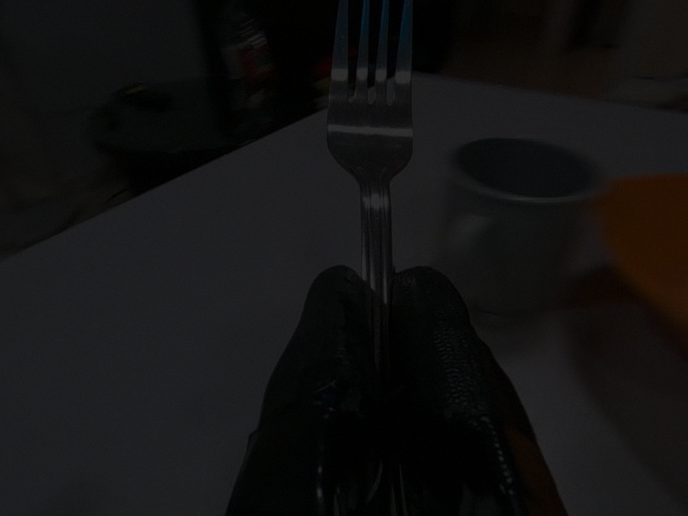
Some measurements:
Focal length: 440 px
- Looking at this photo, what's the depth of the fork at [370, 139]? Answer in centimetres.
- About 11.7 centimeters.
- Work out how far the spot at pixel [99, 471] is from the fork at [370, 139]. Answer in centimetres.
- It comes to 18.2 centimeters.
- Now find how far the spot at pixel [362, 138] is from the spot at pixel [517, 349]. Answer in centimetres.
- My estimate is 16.5 centimeters.
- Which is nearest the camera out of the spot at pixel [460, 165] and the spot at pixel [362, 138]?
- Closer: the spot at pixel [362, 138]
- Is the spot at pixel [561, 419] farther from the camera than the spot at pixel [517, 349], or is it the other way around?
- The more distant is the spot at pixel [517, 349].
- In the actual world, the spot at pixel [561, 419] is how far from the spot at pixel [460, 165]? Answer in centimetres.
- Around 14.0 centimeters, point to point.
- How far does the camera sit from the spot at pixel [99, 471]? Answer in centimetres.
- It's about 18.6 centimeters away.
